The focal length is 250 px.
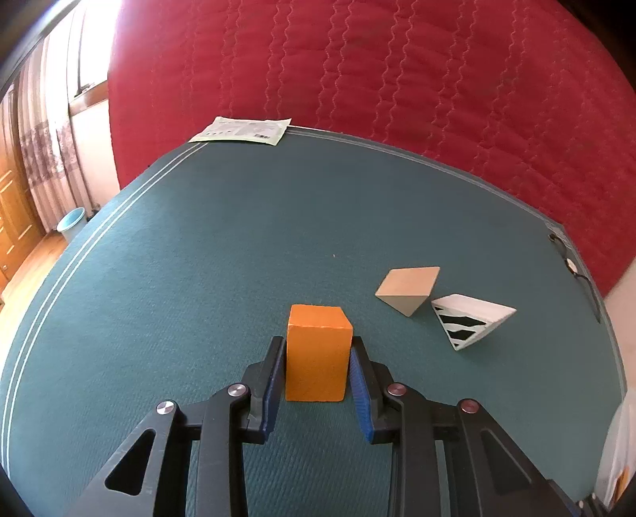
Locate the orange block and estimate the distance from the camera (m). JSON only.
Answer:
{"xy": [317, 353], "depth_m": 0.110}

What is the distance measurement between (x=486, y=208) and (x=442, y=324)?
9.66 inches

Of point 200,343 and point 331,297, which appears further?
point 331,297

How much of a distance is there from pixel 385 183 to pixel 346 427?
255 mm

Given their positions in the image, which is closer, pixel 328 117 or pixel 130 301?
pixel 130 301

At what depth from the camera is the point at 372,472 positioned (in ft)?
0.304

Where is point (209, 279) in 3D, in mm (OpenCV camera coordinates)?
(-74, 0, 154)

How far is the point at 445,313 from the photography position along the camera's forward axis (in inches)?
5.83

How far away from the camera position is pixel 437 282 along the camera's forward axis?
0.586ft

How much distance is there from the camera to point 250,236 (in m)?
0.184

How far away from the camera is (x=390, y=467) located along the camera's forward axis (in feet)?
0.310

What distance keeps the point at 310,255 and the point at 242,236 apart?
0.056 m

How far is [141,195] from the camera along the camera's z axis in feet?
0.679

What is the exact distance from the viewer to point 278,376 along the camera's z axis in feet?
0.305

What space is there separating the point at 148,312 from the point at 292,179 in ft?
0.627

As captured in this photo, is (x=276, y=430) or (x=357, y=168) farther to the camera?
(x=357, y=168)

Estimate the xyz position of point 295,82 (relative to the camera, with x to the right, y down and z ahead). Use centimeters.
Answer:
(-4.2, -34.2, 32.3)

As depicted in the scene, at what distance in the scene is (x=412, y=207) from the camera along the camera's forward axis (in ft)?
0.795
